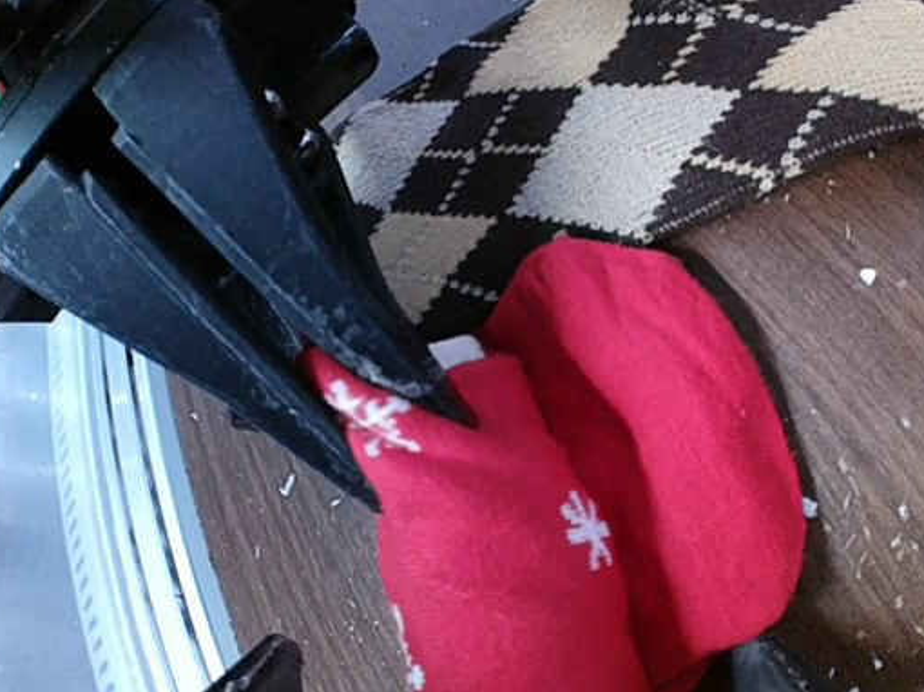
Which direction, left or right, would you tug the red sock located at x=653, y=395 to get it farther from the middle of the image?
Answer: Right
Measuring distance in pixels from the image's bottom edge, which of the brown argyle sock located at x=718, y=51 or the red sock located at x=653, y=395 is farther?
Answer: The brown argyle sock
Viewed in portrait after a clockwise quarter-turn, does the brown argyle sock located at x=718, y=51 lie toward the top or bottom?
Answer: Bottom
